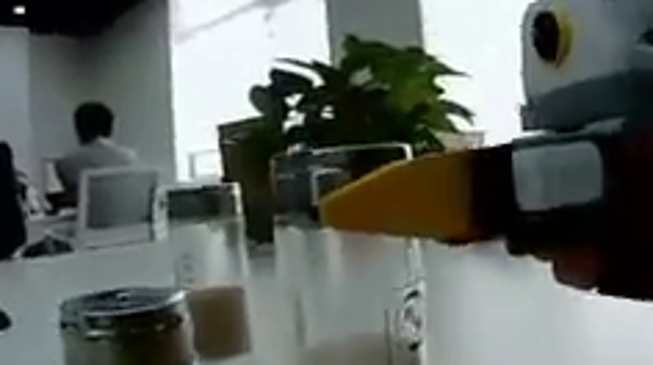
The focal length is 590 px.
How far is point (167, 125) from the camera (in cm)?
453.0
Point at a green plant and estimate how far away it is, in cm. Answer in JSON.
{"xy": [372, 95], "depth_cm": 93.2}
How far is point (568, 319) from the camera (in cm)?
41.8
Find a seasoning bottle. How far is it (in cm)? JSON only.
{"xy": [125, 335], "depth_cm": 17.1}
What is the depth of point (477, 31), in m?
2.502
